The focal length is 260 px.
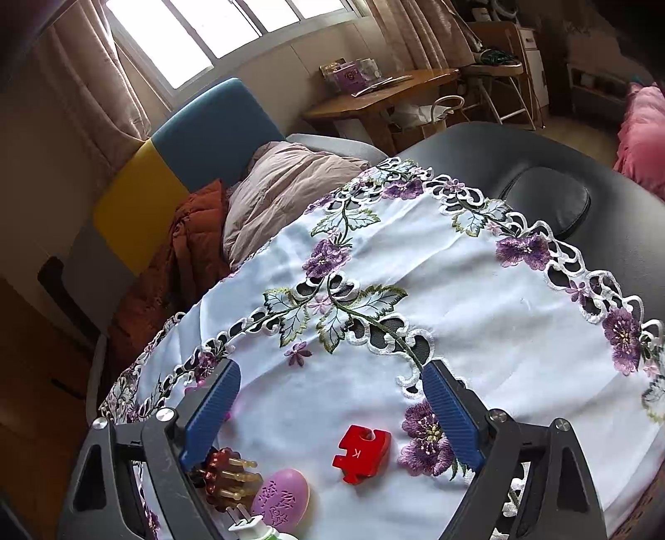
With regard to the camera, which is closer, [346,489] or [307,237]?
[346,489]

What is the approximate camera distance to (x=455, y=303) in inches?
7.96

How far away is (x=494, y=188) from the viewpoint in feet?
0.832

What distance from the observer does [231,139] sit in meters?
0.697

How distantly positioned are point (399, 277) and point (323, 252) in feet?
0.368

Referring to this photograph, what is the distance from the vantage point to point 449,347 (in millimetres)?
184

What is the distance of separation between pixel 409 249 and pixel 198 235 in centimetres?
50.1

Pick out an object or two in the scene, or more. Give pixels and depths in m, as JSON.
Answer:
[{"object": "white tablecloth", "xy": [457, 291], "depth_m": 0.208}, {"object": "black padded table", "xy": [499, 154], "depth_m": 0.286}, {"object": "red block", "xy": [362, 453], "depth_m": 0.155}]

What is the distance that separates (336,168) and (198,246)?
0.361 meters

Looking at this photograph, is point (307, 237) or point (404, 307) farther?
point (307, 237)

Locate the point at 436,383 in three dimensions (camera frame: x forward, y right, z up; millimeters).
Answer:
(97, 45, -39)

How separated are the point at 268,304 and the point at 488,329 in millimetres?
245

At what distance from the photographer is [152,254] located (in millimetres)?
745

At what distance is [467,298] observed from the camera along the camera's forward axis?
19.9 cm

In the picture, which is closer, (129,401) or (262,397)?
(262,397)

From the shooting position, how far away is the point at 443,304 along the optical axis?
0.208m

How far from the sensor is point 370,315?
23.7cm

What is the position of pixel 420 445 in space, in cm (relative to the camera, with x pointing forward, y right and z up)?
(14.9, 6.4, -11.0)
